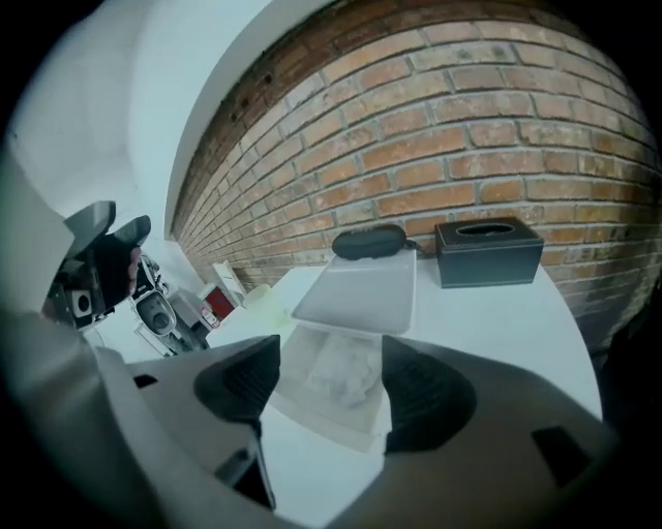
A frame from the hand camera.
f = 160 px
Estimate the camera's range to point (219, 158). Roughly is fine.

about 50 cm

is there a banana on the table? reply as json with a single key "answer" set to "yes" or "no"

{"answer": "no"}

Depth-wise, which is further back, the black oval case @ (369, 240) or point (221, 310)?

point (221, 310)

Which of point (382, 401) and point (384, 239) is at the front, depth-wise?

point (382, 401)

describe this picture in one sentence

a two-fingered gripper hovers over a white table by a brick wall, with an open pale container, a dark oval case and a black tissue box on it.

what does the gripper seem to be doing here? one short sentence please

it seems to be reaching toward an open container with something white and crumpled in it.

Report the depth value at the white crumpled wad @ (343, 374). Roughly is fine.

about 19 cm

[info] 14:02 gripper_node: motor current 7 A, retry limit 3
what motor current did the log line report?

7 A

